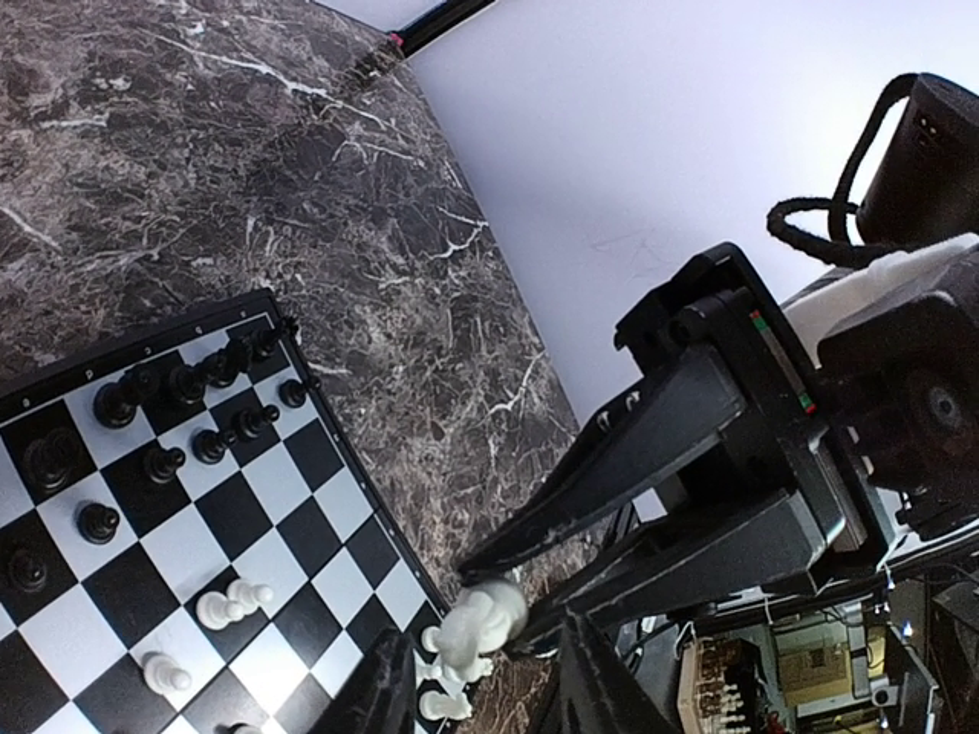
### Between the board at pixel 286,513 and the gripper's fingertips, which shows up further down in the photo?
the gripper's fingertips

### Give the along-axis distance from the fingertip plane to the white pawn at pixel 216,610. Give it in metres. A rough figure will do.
0.06 m

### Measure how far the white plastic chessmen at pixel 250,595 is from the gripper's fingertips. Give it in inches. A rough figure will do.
5 in

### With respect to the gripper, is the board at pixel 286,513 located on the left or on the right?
left

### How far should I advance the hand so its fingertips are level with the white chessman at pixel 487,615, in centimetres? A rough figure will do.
1 cm

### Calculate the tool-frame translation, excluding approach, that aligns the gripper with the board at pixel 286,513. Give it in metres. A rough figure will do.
0.10 m to the left; 0.07 m down

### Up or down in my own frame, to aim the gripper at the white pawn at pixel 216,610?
down

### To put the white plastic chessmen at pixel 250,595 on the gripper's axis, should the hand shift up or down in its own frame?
down

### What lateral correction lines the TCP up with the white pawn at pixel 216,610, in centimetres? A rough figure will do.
11 cm to the left

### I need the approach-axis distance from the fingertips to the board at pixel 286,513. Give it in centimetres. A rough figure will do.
13 cm

